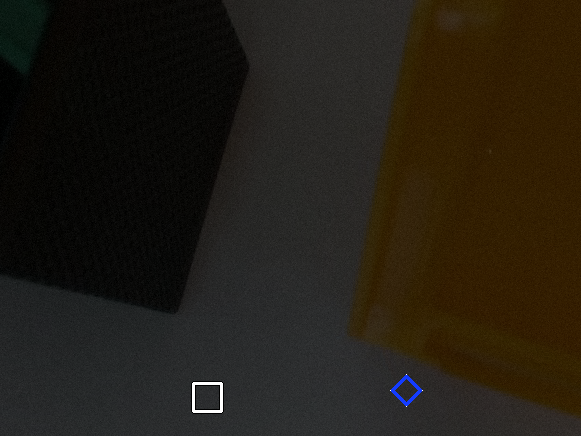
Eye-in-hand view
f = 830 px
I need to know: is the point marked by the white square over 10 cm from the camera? yes
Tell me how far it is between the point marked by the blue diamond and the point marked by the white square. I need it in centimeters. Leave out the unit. 5.0
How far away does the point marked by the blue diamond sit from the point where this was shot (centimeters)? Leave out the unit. 20.7
